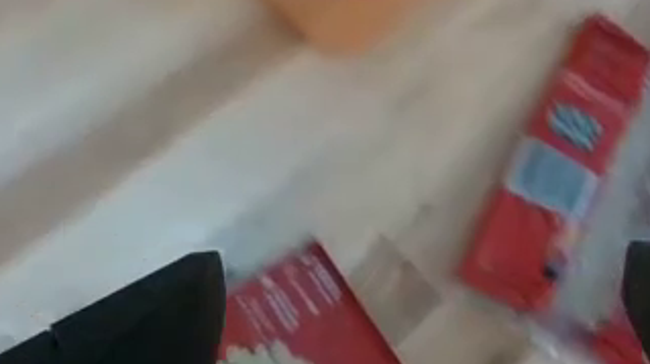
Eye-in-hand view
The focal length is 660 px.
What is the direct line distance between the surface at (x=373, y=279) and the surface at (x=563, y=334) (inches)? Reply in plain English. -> Between the surface at (x=373, y=279) and the surface at (x=563, y=334), the distance is 3.6 inches.
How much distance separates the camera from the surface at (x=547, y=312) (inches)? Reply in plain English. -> As far as I can tell, the surface at (x=547, y=312) is 11.9 inches from the camera.
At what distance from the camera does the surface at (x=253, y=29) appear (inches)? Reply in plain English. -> The surface at (x=253, y=29) is at a depth of 13.3 inches.
